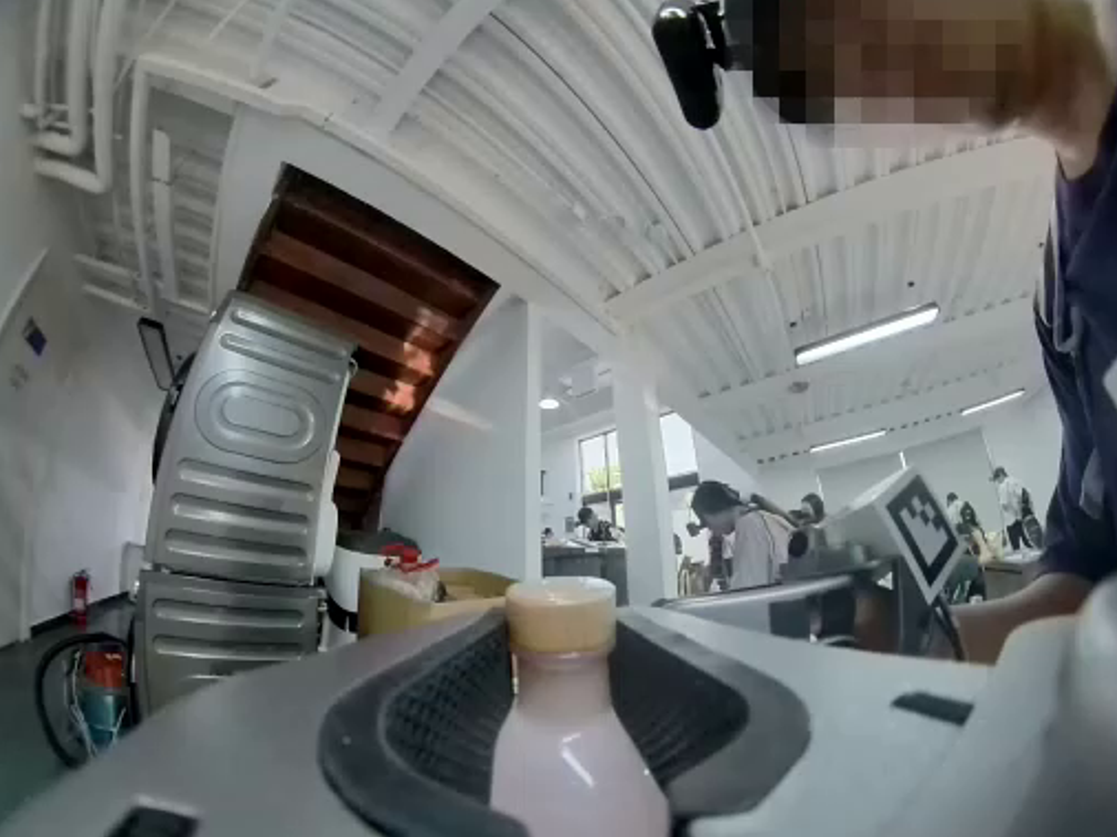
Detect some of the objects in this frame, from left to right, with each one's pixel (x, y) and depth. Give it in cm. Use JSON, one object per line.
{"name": "brown wooden staircase", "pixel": [321, 252], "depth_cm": 128.5}
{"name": "cardboard box", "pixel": [383, 608], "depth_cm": 91.8}

